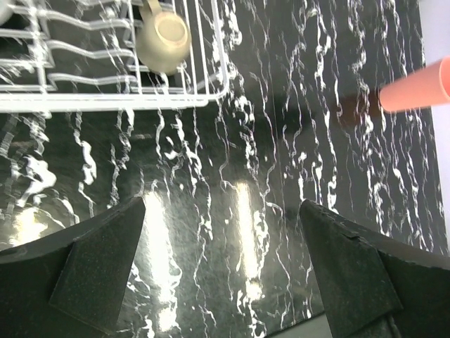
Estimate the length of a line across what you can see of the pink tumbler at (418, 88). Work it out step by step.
True span ~ 7.6 cm
Endpoints: (411, 73), (427, 105)
Apparent span = sqrt((427 - 411)**2 + (105 - 73)**2) = 36 px
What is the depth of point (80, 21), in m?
0.35
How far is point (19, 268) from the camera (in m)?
0.06
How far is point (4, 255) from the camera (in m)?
0.07
